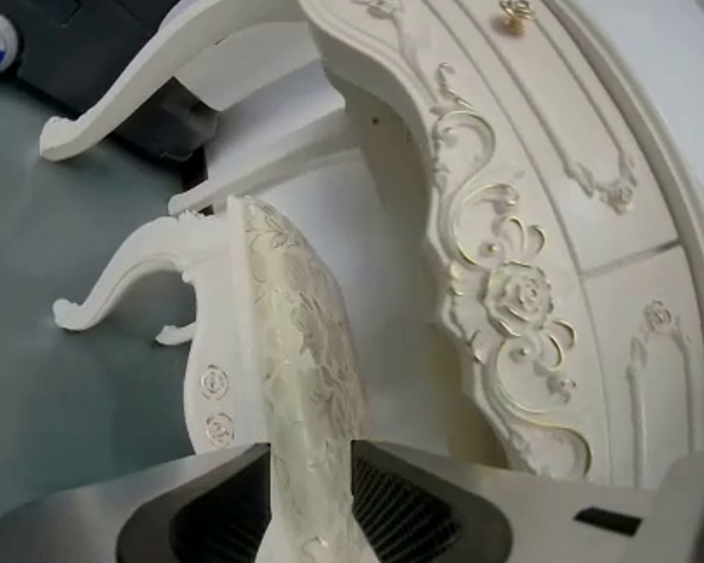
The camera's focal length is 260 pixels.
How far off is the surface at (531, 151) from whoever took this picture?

From the lens, the surface at (531, 151) is about 156 mm away.

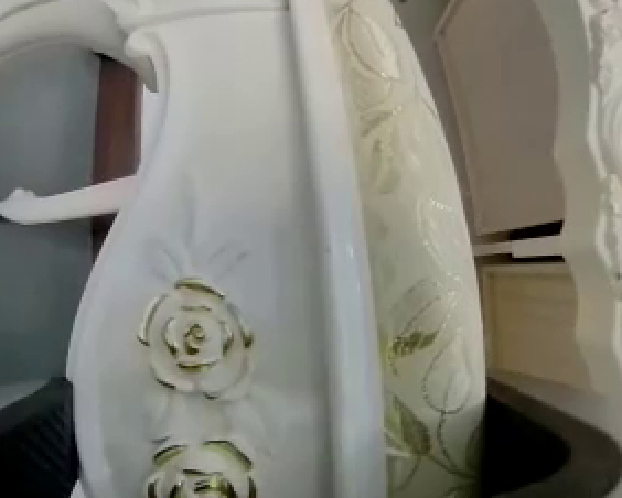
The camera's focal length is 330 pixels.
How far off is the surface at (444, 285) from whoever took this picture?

From the lens, the surface at (444, 285) is about 89 mm away.

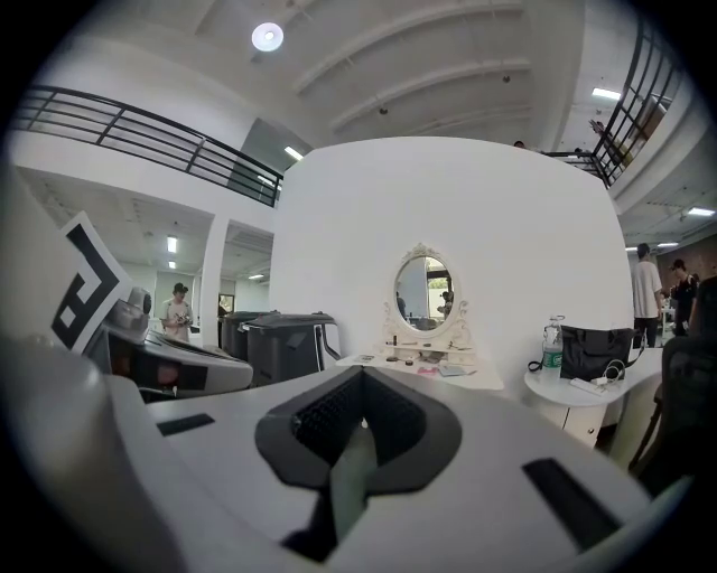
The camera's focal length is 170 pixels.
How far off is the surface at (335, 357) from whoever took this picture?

From the lens, the surface at (335, 357) is about 1337 mm away.

